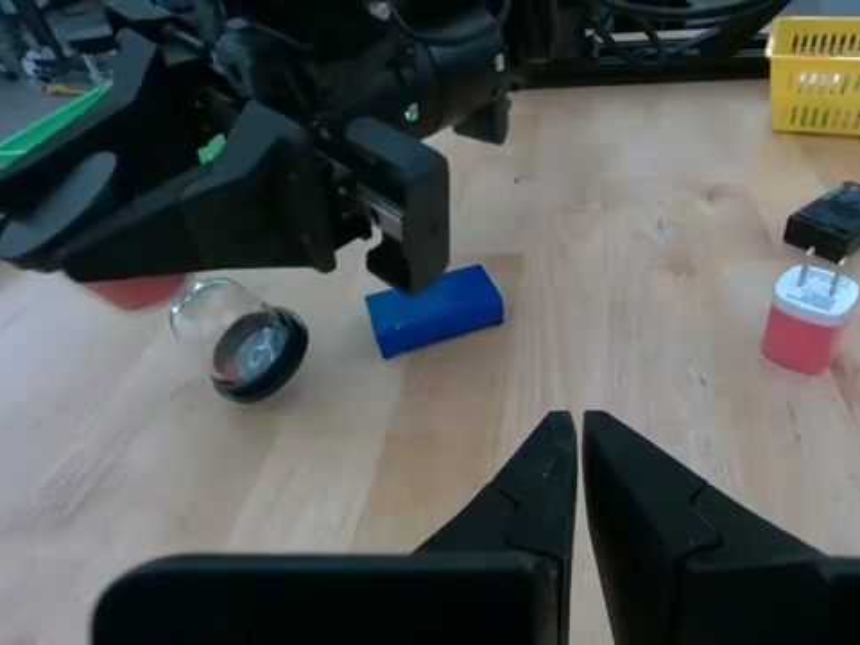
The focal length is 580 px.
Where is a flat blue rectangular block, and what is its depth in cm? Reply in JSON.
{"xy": [434, 309], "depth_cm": 27.6}
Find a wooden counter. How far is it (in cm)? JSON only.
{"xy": [660, 323], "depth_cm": 28.0}
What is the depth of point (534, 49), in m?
0.324
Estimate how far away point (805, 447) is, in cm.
21.8
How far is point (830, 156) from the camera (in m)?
0.398
